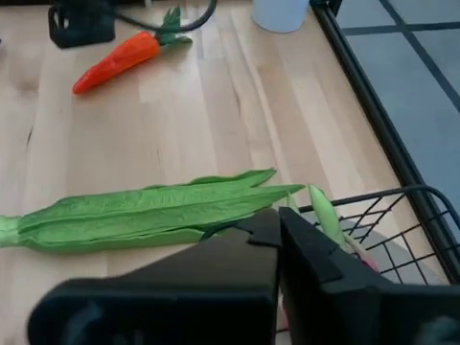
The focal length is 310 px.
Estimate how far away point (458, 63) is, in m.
1.910
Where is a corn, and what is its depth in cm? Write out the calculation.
Location: (139, 219)
Edges: (141, 189), (150, 247)
Apparent size = √((150 − 141)² + (247 − 189)²) = 59 px
True size ≈ 6.4 cm
Depth = focal length × true size / apparent size = 310 × 6.4 / 59 = 33.6 cm
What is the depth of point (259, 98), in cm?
48.1
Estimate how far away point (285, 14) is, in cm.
53.5
